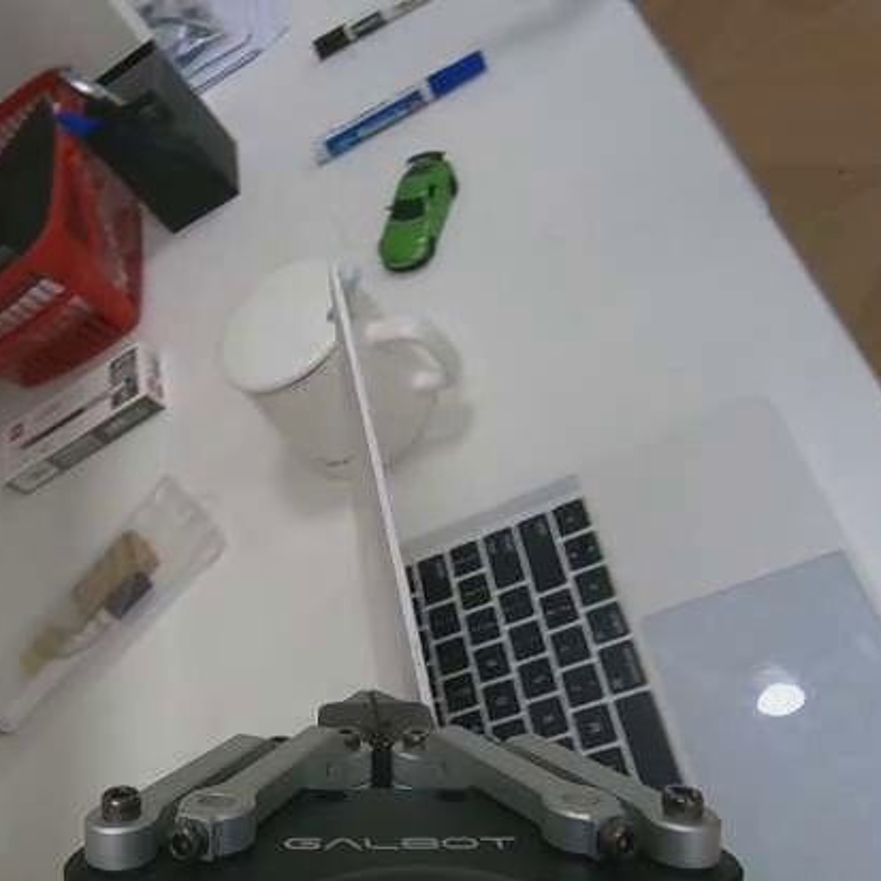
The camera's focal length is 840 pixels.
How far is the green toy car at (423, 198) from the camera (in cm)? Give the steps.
Actual size ≈ 8.3 cm
Edges: (396, 269), (441, 154)
Size in pixels = sqrt((441 - 396)^2 + (269 - 154)^2) = 123 px
Depth = focal length * actual size / size in pixels = 840 * 8.3 / 123 = 56.7 cm
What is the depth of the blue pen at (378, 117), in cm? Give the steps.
Actual size ≈ 13.8 cm
Edges: (316, 153), (486, 58)
Size in pixels = sqrt((486 - 316)^2 + (153 - 58)^2) = 195 px
Depth = focal length * actual size / size in pixels = 840 * 13.8 / 195 = 59.4 cm
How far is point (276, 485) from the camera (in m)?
0.526
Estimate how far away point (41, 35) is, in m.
0.690
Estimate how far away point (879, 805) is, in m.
0.290
